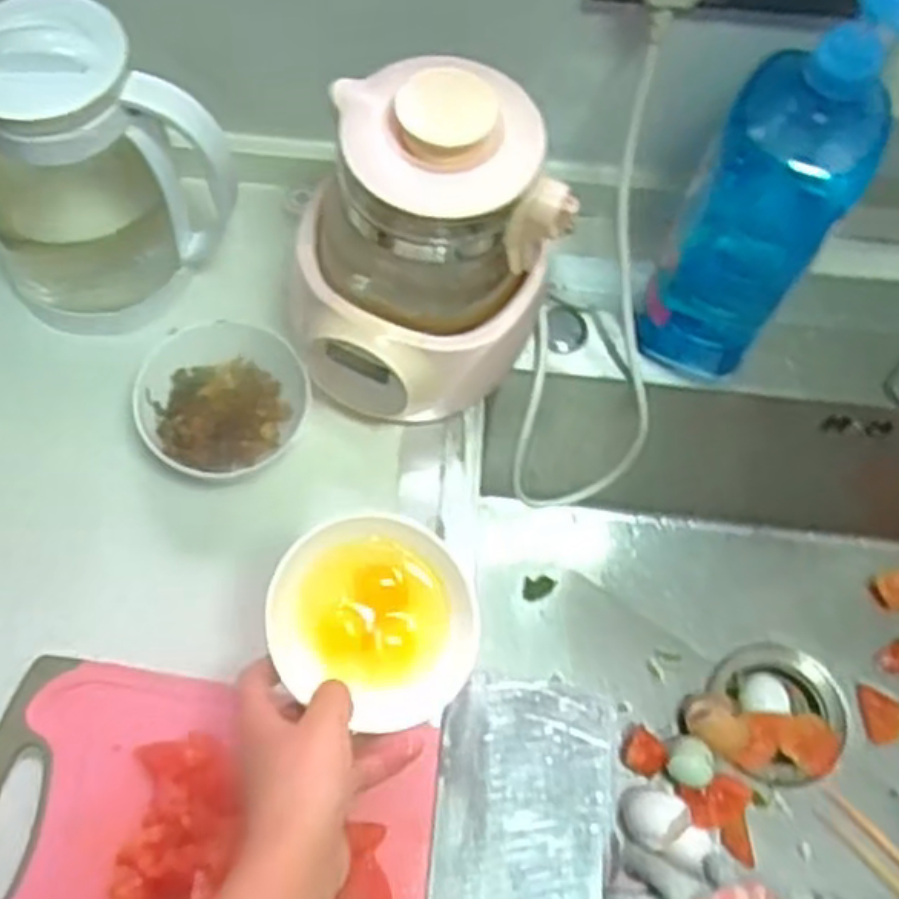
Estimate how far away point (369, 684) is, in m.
0.526
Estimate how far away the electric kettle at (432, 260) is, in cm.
64.0
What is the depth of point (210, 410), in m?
0.667
